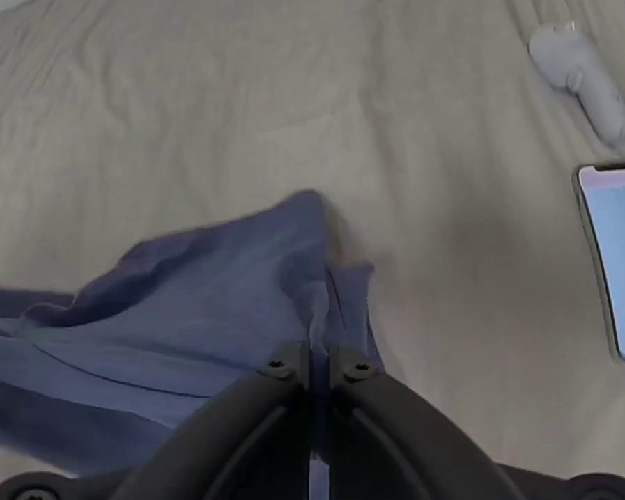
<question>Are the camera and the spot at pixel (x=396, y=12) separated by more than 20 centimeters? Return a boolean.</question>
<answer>True</answer>
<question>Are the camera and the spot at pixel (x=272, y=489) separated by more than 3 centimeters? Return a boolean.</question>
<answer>True</answer>
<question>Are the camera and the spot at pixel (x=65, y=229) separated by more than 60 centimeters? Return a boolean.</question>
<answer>False</answer>
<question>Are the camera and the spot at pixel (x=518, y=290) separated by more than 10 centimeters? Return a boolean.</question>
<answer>True</answer>
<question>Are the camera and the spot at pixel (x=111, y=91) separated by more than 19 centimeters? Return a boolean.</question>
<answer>True</answer>
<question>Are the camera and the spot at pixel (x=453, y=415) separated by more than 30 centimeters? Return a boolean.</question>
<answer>False</answer>
